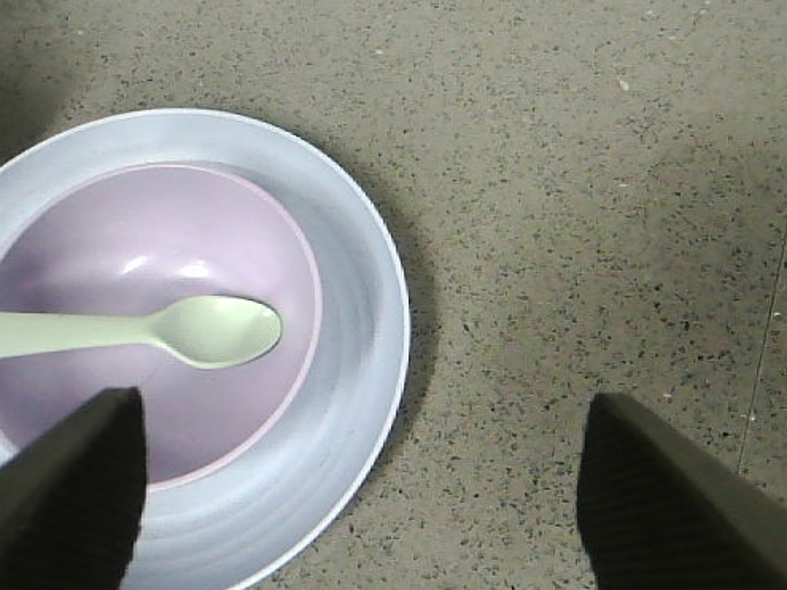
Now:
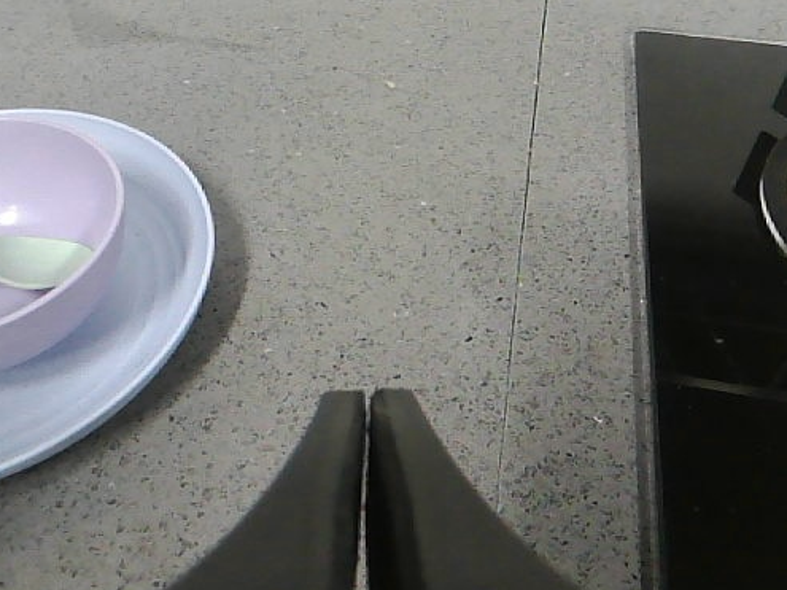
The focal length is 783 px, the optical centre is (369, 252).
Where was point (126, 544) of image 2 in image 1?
out of view
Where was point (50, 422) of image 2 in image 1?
[233, 539]
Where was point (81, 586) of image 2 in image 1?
out of view
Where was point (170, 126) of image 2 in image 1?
[359, 123]
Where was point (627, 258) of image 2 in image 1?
out of view
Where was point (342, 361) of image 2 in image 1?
[535, 497]
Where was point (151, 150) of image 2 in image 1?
[343, 191]
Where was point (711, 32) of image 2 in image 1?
out of view
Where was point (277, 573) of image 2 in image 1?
on the gripper
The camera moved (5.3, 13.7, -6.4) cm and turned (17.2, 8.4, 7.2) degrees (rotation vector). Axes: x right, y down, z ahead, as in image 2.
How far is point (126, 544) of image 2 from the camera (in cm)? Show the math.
Same point in image 1: out of view, so can't triangulate
Depth: about 29.3 cm
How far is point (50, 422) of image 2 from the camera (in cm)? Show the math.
Same point in image 1: (233, 539)
Lens distortion: small
Without the rotation = (233, 539) rotated by (-17.2, -8.4, -7.2) degrees = (135, 896)
Parallax in y = 896 - 422 = 474 px
Pixels from centre = 896 - 252 = 644 px
Depth = (focal length * move down - pixels from centre * move ahead) / parallax = (783 * 13.7 - 644 * (-6.4)) / 474 = (10727.1 - (-4121.6)) / 474 = 14848.7 / 474 = 31.3 cm
